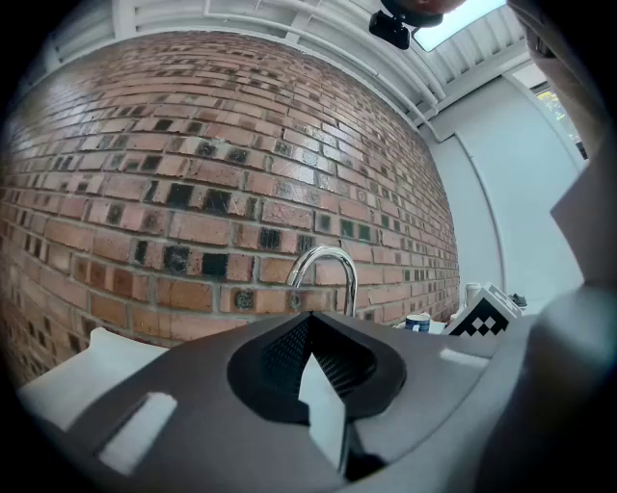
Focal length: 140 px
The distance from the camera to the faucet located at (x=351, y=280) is 10.5in.
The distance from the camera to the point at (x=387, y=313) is 16.1in.
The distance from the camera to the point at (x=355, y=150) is 18.2in.
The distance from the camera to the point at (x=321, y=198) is 14.1in.
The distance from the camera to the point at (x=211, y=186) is 9.7in.
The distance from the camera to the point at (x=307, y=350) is 3.8in.
